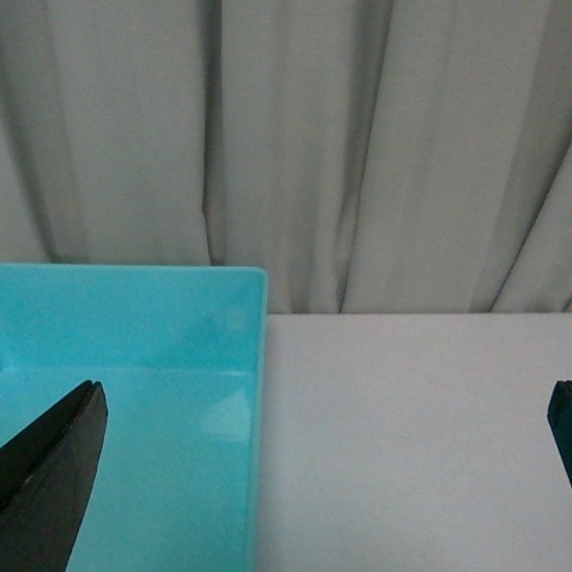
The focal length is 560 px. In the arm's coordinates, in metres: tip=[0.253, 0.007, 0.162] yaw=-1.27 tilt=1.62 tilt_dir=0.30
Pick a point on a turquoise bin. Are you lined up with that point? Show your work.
Turquoise bin: pixel (9, 336)
Spot straight below the gripper: below the picture
Gap right in the picture ≈ -0.223 m
Gap up in the picture ≈ 0.310 m
Picture right, in the arm's axes = (cos(yaw), sin(yaw)) = (cos(-1.27), sin(-1.27)) = (0.296, -0.955)
Picture up, in the arm's axes = (-sin(yaw), cos(yaw)) = (0.955, 0.296)
Move = gap right × picture right + gap up × picture up = -0.223 × (0.296, -0.955) + 0.310 × (0.955, 0.296) = (0.230, 0.305) m
Goal = tip + move = (0.253, 0.007) + (0.230, 0.305) = (0.483, 0.312) m
Length of the move = √(0.230² + 0.305²) = 0.382 m
Lined up (within 0.02 m)? 0.382 ≥ 0.02, so no
